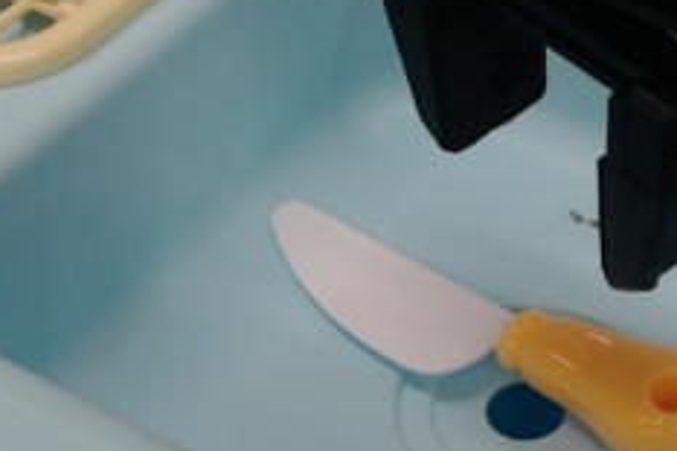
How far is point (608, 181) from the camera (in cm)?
30.6
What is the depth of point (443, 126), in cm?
35.0
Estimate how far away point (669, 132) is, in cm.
28.6
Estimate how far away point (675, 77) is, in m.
0.289
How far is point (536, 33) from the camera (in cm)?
31.8
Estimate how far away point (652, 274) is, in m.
0.317
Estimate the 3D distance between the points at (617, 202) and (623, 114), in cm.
2.2
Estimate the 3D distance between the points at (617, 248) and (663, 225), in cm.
1.6
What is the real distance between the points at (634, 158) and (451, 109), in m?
0.065
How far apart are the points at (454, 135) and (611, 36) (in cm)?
6.0
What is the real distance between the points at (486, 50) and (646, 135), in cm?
6.7
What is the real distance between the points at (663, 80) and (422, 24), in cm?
6.0
